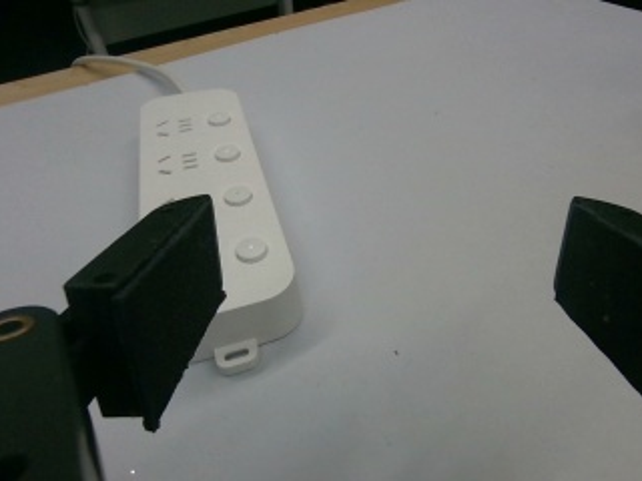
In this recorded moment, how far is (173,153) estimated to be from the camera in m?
0.269

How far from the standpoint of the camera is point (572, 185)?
281mm

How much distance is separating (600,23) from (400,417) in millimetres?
560

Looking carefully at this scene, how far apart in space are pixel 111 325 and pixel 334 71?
0.397m

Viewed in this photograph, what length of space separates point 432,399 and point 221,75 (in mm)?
358

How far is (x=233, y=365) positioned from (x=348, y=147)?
7.52 inches

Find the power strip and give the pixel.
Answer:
(221, 201)

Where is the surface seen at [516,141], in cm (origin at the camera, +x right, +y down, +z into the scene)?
(15.0, -7.6, 32.2)

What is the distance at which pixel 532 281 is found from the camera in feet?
0.738

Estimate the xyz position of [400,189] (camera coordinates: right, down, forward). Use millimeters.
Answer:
(53, -34, 288)

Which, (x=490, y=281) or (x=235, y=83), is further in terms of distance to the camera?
(x=235, y=83)

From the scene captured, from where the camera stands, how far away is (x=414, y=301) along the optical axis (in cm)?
22.2

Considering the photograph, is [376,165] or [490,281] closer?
[490,281]

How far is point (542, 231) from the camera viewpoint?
252 millimetres

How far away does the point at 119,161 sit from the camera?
0.321m

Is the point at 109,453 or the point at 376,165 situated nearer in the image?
the point at 109,453

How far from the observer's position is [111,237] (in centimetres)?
26.5

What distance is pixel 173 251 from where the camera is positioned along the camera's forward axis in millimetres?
84
